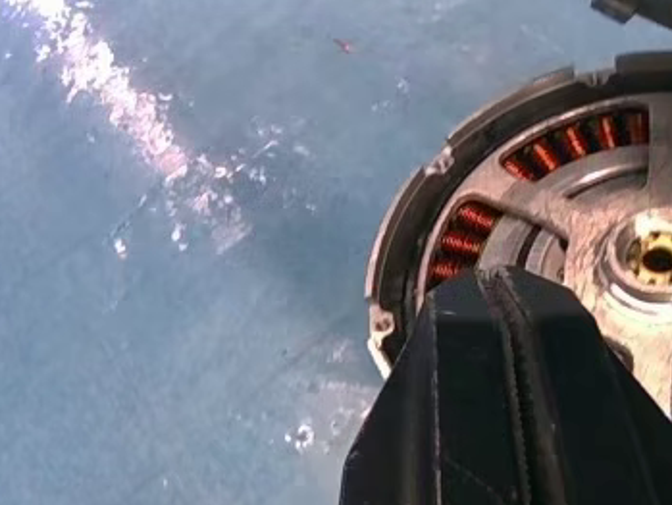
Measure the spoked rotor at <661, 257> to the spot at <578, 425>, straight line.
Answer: 7.0cm
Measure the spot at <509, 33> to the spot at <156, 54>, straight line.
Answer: 11.5cm
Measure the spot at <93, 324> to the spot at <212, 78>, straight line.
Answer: 8.4cm
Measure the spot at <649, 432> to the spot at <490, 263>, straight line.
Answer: 7.2cm
